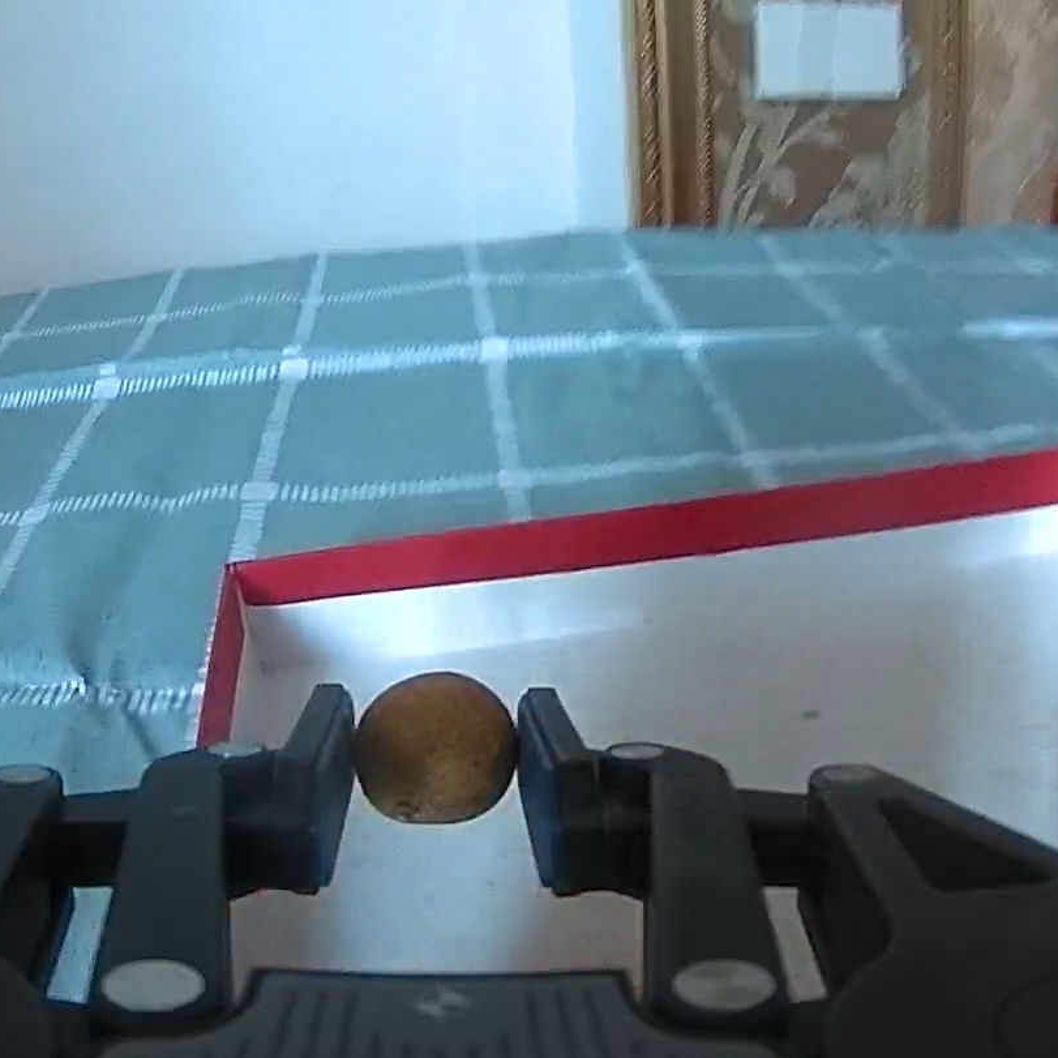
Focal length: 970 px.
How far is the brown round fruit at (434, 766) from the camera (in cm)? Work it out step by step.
Real size ≈ 2.1 cm
Edges: (434, 672), (434, 822)
Size in pixels = 822 - 672 = 150 px
Distance = focal length × real size / size in pixels = 970 × 2.1 / 150 = 13.6 cm
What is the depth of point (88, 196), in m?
0.745
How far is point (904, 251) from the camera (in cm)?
54.4
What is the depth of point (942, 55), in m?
0.823
